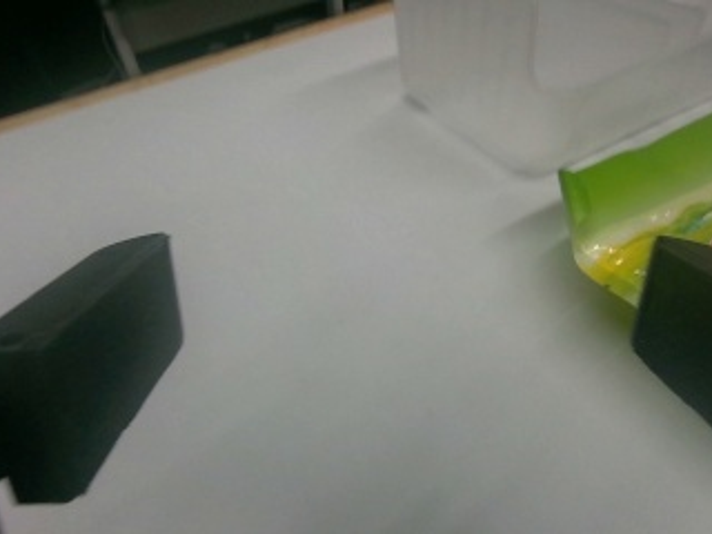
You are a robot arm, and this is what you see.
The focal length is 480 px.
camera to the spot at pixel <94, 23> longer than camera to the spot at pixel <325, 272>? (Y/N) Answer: Y
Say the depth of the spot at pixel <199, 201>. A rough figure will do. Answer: roughly 26 centimetres
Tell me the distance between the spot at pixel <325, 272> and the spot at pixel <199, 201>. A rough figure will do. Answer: roughly 9 centimetres
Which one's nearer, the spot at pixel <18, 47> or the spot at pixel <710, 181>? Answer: the spot at pixel <710, 181>
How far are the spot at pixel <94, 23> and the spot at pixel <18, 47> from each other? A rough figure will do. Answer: roughly 24 centimetres
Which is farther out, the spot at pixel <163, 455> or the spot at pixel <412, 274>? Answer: the spot at pixel <412, 274>
